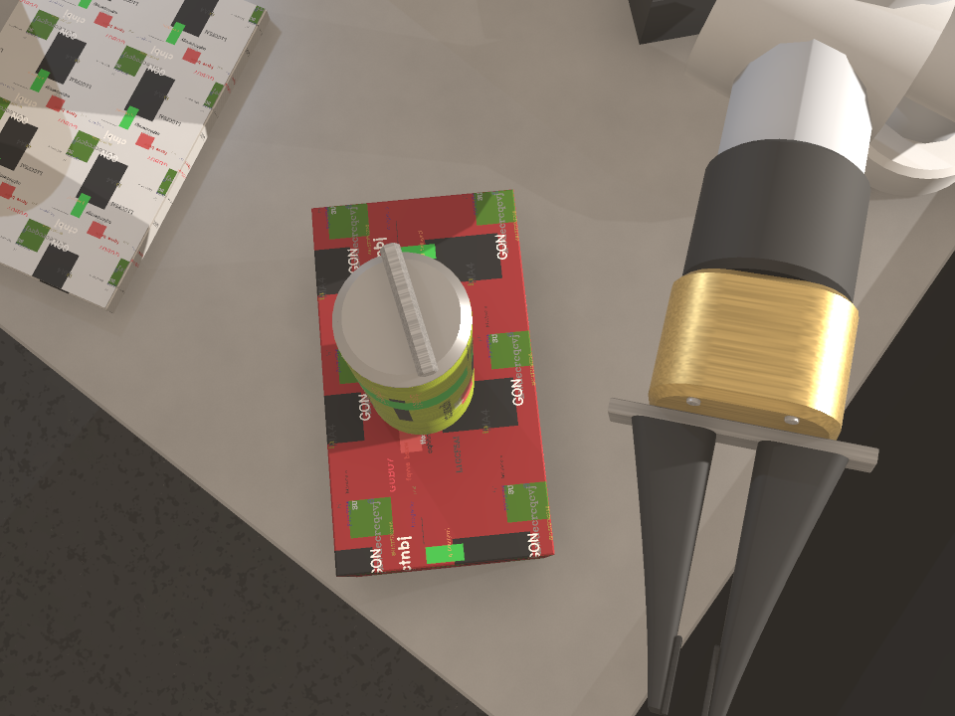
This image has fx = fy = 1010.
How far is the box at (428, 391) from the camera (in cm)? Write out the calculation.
Actual size ≈ 19.0 cm
Edge pixels: (410, 198), (445, 567)
Size in pixels = √((445 - 410)² + (567 - 198)²) = 371 px
Depth = focal length · actual size / size in pixels = 1010 · 19.0 / 371 = 51.7 cm
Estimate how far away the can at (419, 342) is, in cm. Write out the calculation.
Actual size ≈ 5.1 cm
Edge pixels: (337, 346), (472, 341)
Size in pixels = √((472 - 337)² + (346 - 341)²) = 135 px
Depth = focal length · actual size / size in pixels = 1010 · 5.1 / 135 = 38.2 cm
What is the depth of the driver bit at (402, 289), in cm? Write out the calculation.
Actual size ≈ 5.3 cm
Edge pixels: (388, 243), (429, 375)
Size in pixels = √((429 - 388)² + (375 - 243)²) = 138 px
Depth = focal length · actual size / size in pixels = 1010 · 5.3 / 138 = 38.8 cm
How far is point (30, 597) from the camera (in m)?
1.310
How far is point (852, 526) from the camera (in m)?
0.836
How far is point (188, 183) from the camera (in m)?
0.627
